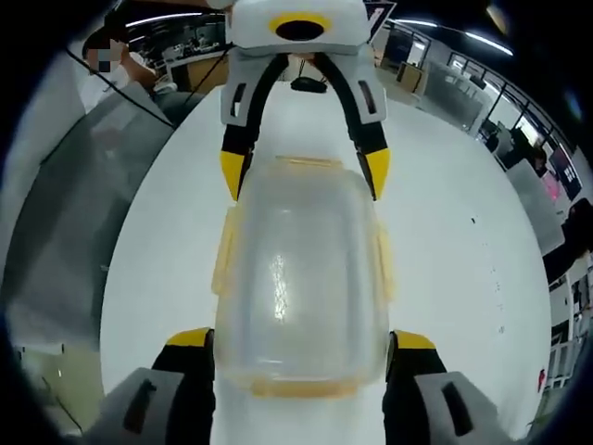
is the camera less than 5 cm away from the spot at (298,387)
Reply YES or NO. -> NO
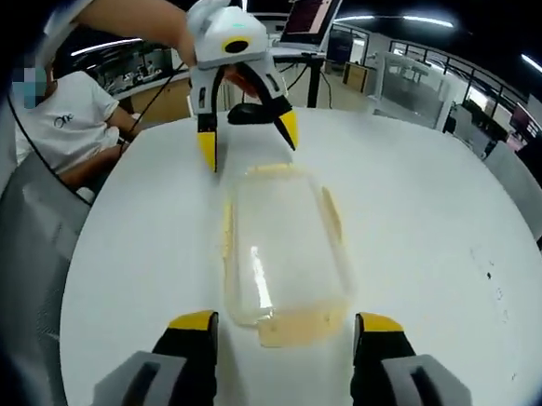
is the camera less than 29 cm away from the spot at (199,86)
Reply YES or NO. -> YES
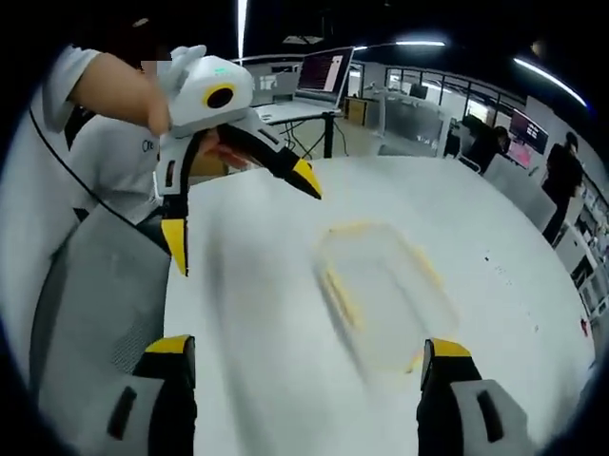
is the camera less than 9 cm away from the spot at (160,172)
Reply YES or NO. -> NO
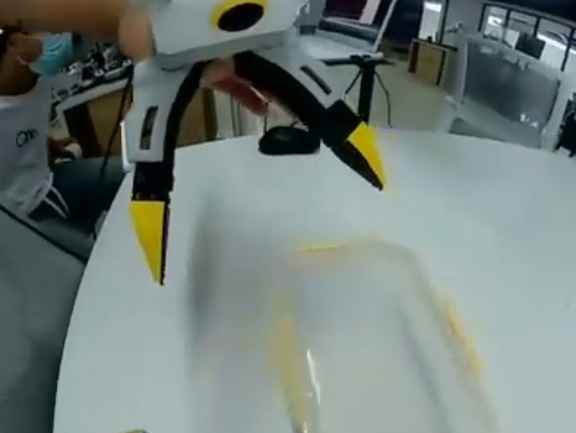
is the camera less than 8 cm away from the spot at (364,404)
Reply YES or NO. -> NO
